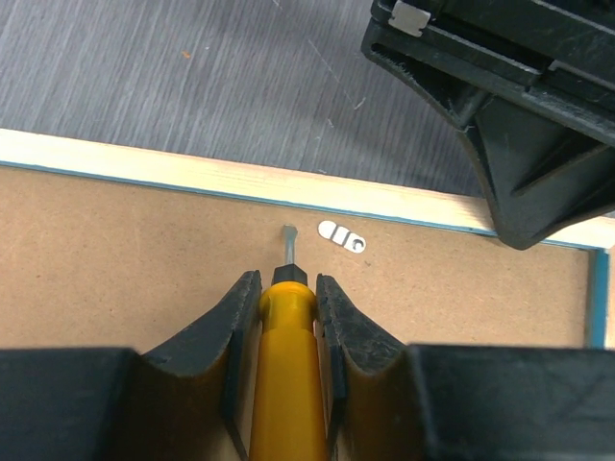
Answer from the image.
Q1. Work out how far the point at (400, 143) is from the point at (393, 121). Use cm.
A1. around 1.2 cm

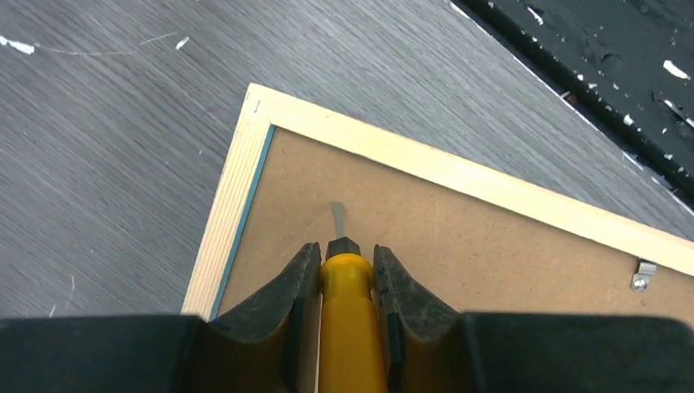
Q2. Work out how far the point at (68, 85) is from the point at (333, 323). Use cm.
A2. around 19.6 cm

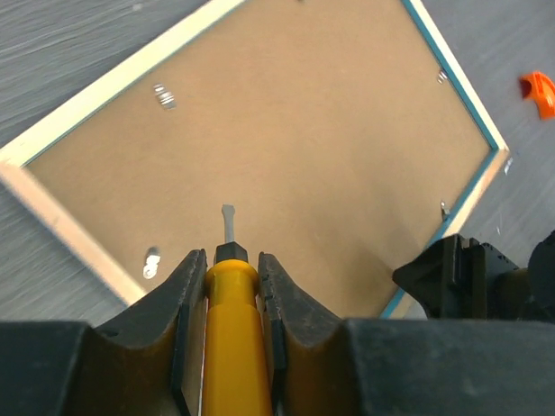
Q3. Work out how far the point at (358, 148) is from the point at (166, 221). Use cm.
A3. around 20.6 cm

